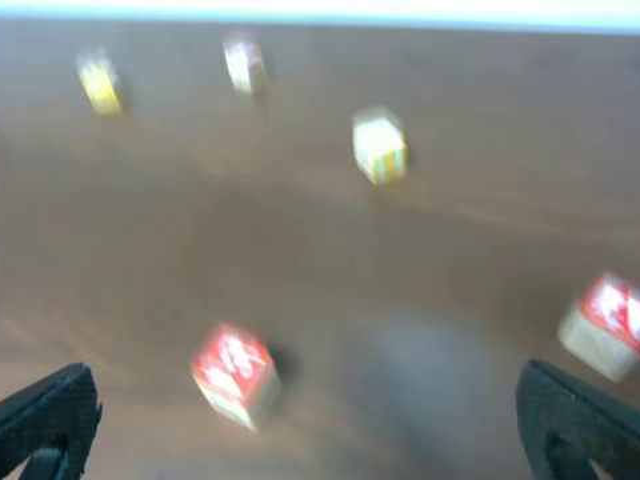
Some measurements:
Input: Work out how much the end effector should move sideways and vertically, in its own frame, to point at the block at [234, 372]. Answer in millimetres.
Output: 34 millimetres left, 81 millimetres down.
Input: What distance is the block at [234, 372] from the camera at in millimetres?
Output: 217 millimetres.
